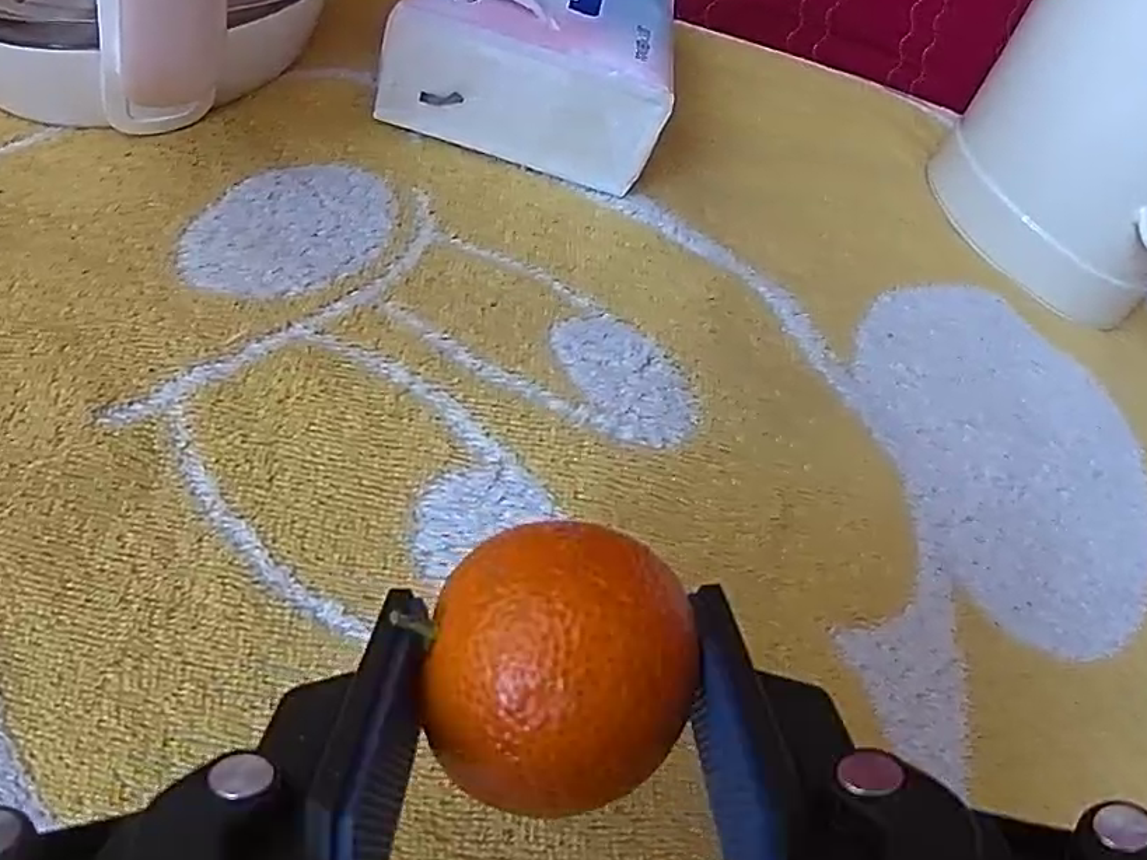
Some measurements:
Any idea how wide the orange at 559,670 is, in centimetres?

Maybe 3.3 cm.

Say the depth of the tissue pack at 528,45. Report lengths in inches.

It's about 9.6 in away.

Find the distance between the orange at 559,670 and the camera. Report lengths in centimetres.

Its depth is about 9.5 cm.

